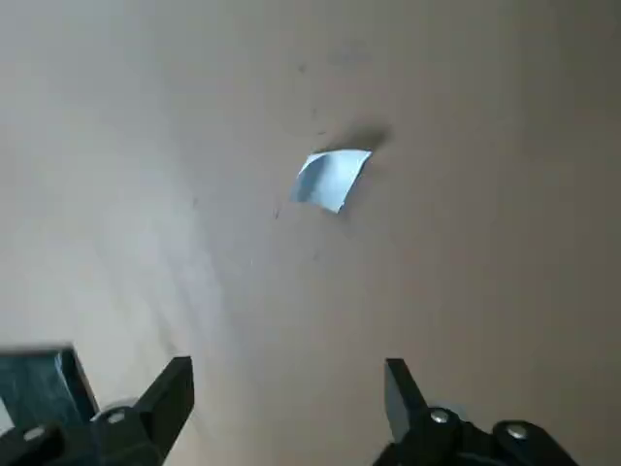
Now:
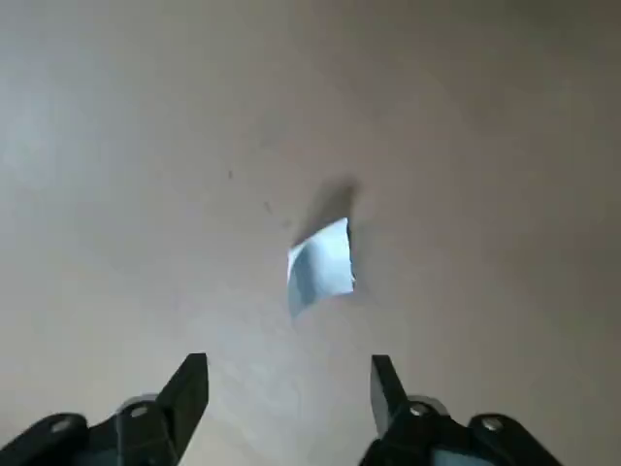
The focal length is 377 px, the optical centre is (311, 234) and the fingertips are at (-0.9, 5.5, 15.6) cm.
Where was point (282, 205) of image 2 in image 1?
[325, 117]
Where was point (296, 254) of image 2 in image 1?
[314, 158]
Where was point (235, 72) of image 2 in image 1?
out of view
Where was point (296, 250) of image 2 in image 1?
[316, 155]
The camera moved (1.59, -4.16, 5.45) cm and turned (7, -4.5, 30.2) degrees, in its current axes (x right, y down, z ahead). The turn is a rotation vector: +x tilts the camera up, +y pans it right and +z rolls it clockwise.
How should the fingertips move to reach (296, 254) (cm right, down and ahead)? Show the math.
Same point in image 1: (314, 158)
Lens distortion: small
Without the rotation = (314, 158) rotated by (-7, 4.5, -30.2) degrees = (316, 204)
Parallax in y = 204 - 254 = -50 px
Pixels from centre = 204 - 234 = -30 px
Depth = (focal length · move down - pixels from centre · move ahead) / parallax = (377 · (-4.16) - (-30) · 5.45) / (-50) = (-1568.32 - (-163.5)) / (-50) = -1404.82 / (-50) = 28.1 cm
Right of the camera = (x - centre x) · depth / focal length = (296 - 311) · 28.1 / 377 = -1.1 cm
Down from the camera = (y - centre y) · depth / focal length = (254 - 234) · 28.1 / 377 = 1.5 cm
From the fingertips = (right, down, depth) - fingertips = (-1.1, 1.5, 28.1) - (-0.9, 5.5, 15.6) = (-0.2, -4.0, 12.5) cm
Is that point where the fingertips would close? no
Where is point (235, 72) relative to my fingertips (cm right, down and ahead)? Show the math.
Same point in image 1: out of view, so can't triangulate
Depth by eye ≈ 26.1 cm
Right of the camera = (x - centre x) · depth / focal length = (235 - 311) · 26.1 / 377 = -5.3 cm
Down from the camera = (y - centre y) · depth / focal length = (72 - 234) · 26.1 / 377 = -11.2 cm
From the fingertips = (right, down, depth) - fingertips = (-5.3, -11.2, 26.1) - (-0.9, 5.5, 15.6) = (-4.4, -16.7, 10.5) cm
Is that point where the fingertips would close? no
